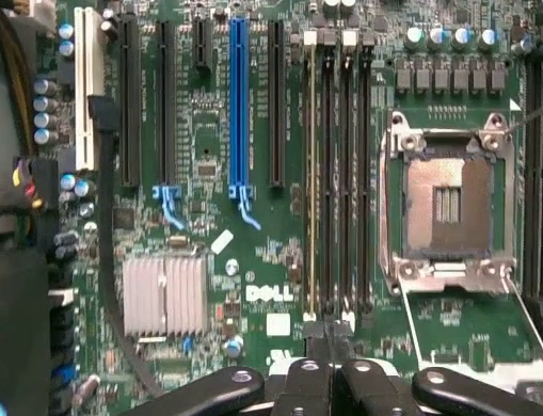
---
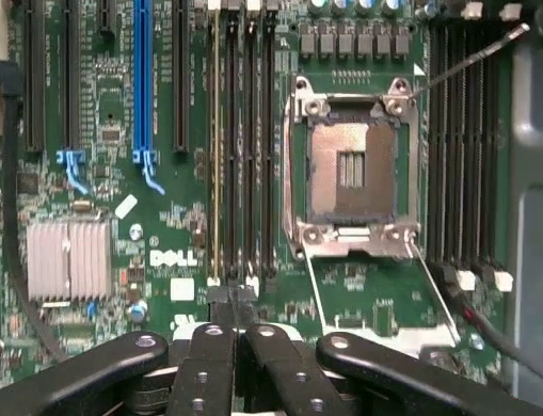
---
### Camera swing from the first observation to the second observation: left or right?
Right.

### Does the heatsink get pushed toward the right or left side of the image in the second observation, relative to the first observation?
Left.

